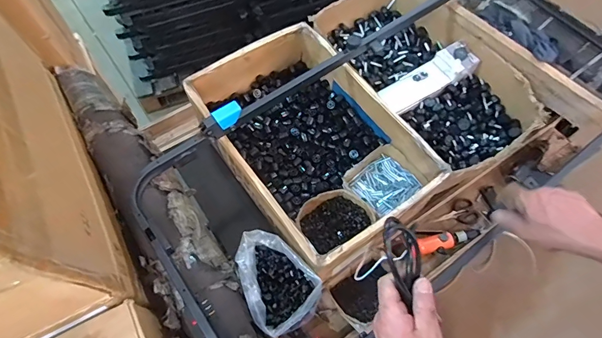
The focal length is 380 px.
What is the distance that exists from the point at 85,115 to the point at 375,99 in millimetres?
618

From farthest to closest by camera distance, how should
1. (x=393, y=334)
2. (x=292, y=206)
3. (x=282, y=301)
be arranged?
(x=292, y=206)
(x=282, y=301)
(x=393, y=334)

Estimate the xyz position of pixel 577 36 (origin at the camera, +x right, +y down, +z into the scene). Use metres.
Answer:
(0.641, -0.305, 0.878)

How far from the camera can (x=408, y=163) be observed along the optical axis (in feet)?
2.865

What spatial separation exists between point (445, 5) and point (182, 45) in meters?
1.178

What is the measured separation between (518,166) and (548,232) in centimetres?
52.2

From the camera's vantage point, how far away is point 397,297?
0.446m

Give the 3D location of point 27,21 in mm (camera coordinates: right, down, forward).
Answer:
(-539, -290, 759)

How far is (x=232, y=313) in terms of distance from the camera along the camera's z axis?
64.5 centimetres

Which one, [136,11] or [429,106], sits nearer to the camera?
[429,106]

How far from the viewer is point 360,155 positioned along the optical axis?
0.904 m

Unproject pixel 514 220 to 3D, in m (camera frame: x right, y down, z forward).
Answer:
(0.319, 0.077, 0.560)

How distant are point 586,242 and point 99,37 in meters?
2.307

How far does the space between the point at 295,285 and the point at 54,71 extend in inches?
27.65

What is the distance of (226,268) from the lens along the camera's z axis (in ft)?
2.252

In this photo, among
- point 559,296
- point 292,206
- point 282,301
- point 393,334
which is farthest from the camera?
point 559,296

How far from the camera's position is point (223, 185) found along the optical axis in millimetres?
1019

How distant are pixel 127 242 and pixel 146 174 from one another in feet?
0.431

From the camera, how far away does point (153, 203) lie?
0.695m

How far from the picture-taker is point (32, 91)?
628mm

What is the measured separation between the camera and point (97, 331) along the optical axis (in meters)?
0.558

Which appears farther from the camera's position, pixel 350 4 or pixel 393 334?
pixel 350 4

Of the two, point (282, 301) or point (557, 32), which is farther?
point (557, 32)
